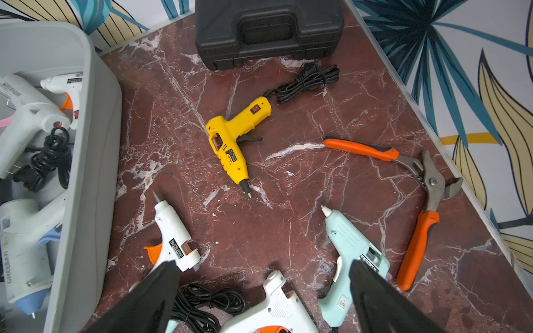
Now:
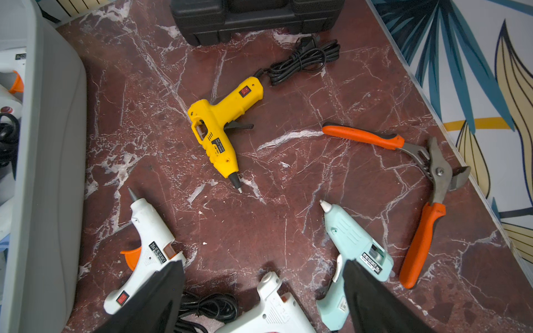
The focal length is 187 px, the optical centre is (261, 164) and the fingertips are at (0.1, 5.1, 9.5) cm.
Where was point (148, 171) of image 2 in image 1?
[170, 177]
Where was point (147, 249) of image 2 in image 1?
[167, 245]
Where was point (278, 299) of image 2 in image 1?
[282, 294]
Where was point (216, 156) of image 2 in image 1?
[230, 164]
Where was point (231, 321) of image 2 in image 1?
[239, 313]
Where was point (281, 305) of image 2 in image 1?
[285, 301]
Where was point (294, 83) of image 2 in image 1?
[299, 102]
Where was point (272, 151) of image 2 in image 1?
[278, 161]
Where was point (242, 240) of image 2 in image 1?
[250, 241]
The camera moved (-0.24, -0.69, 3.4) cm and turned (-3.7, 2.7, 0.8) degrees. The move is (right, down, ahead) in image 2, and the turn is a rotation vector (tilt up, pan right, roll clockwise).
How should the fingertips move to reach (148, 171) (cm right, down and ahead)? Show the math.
In image 1: (170, 177)
Lens distortion: small
Without the rotation = (170, 177) rotated by (3.7, -2.7, -0.8) degrees = (159, 166)
Shift in x = 159 - 148 = 11 px
Pixels from centre = 159 - 261 = -102 px
Depth = (focal length · move right - pixels from centre · move ahead) / shift = (187 · (-0.24) - (-102) · 3.4) / 11 = (-44.88 - (-346.8)) / 11 = 301.92 / 11 = 27.4 cm
Right of the camera = (x - centre x) · depth / focal length = (148 - 261) · 27.4 / 187 = -16.6 cm
Down from the camera = (y - centre y) · depth / focal length = (171 - 164) · 27.4 / 187 = 1.0 cm
Offset = (right, down, depth) - fingertips = (-16.6, 1.0, 27.4) - (0.1, 5.1, 9.5) = (-16.7, -4.1, 17.9) cm
Between the fingers? no
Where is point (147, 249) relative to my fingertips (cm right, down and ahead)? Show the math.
In image 1: (167, 245)
Lens distortion: small
Without the rotation = (167, 245) rotated by (3.7, -2.7, -0.8) degrees = (159, 234)
Shift in y = 234 - 249 = -15 px
Pixels from centre = 234 - 164 = 70 px
Depth = (focal length · move down - pixels from centre · move ahead) / shift = (187 · (-0.69) - 70 · 3.4) / (-15) = (-129.03 - 238) / (-15) = -367.03 / (-15) = 24.5 cm
Right of the camera ≈ -15.0 cm
Down from the camera ≈ 10.4 cm
Offset = (right, down, depth) - fingertips = (-15.0, 10.4, 24.5) - (0.1, 5.1, 9.5) = (-15.1, 5.3, 15.0) cm
Between the fingers? no
